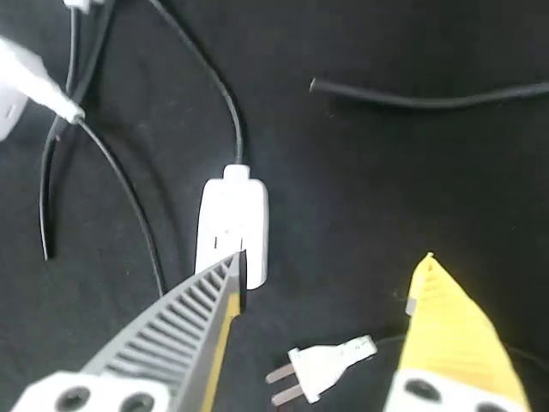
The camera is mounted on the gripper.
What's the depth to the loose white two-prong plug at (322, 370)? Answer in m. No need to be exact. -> About 0.19 m
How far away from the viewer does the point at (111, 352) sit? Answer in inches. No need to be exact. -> About 3 in
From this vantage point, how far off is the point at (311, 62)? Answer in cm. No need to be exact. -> About 19 cm
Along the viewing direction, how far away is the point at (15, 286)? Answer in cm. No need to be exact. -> About 21 cm
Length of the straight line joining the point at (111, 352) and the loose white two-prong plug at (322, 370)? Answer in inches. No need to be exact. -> About 5 in
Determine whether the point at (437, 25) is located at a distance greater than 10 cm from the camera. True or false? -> True
